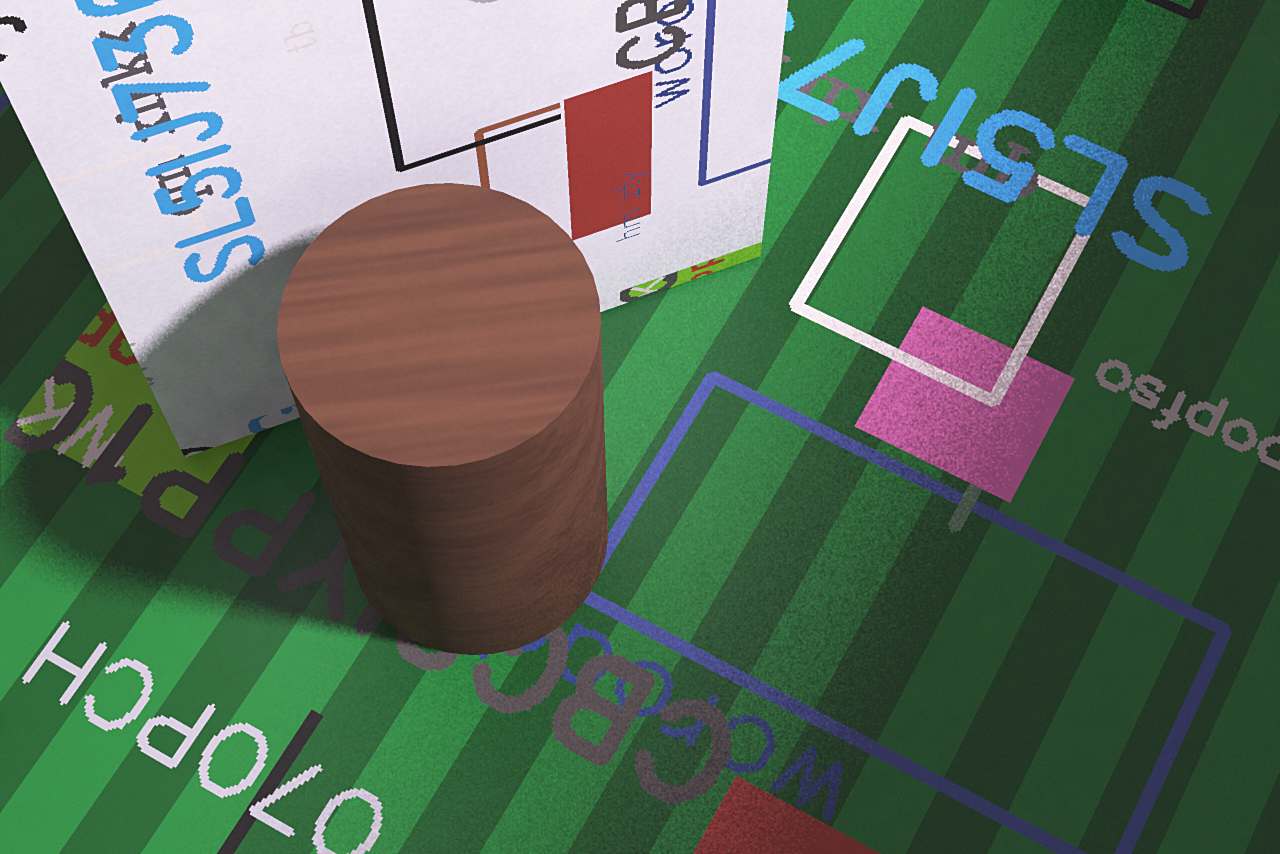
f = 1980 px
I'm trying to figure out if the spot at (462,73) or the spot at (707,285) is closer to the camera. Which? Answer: the spot at (462,73)
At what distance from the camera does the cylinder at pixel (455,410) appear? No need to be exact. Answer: 24 centimeters
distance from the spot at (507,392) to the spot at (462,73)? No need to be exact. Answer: 4 centimeters
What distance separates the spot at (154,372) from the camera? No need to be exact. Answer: 28 centimeters
